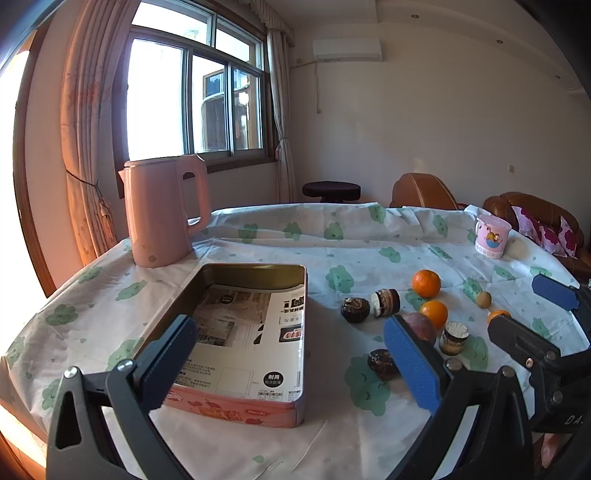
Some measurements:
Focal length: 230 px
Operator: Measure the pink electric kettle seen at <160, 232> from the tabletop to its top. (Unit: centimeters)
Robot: It's 19.5 cm tall.
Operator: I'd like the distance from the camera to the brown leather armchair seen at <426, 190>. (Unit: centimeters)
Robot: The brown leather armchair seen at <426, 190> sits about 125.5 cm away.
